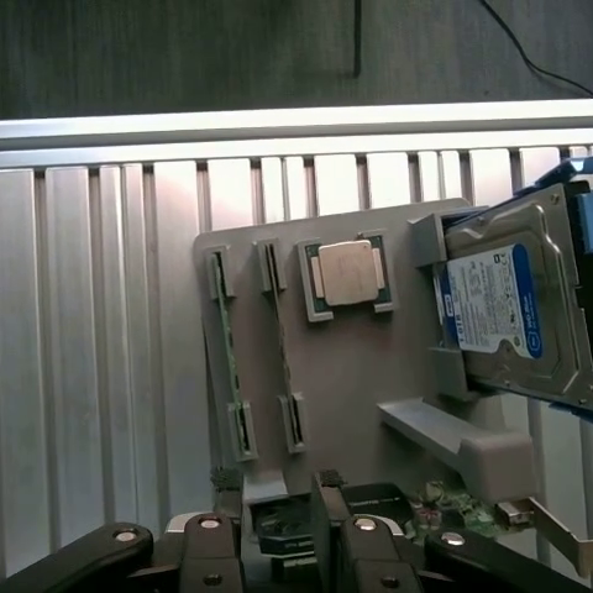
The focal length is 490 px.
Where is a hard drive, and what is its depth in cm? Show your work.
Position in the image: (533, 287)
Edges: (524, 191), (546, 399)
Size in the image = √((546 - 524)² + (399 - 191)²) = 209 px
Physical size ≈ 10.4 cm
Distance from the camera = focal length · physical size / size in the image = 490 · 10.4 / 209 = 24.4 cm
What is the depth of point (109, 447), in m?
0.349
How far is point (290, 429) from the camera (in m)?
0.327
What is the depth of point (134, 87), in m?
1.211
